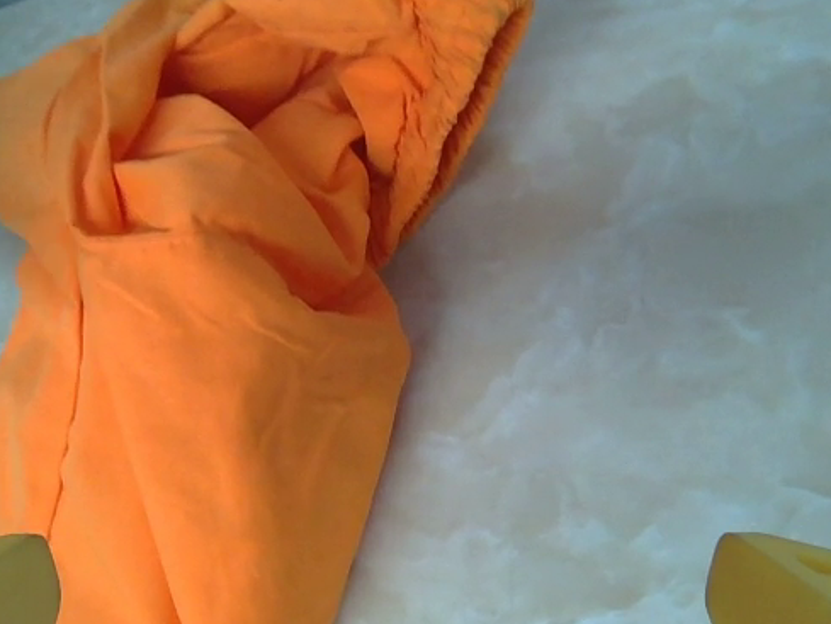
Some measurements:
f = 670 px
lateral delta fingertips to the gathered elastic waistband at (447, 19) Right by 2.4 cm.
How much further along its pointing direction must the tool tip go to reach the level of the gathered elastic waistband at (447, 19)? 18.4 cm.
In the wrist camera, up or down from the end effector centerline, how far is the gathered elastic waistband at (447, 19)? Up by 6.4 cm.
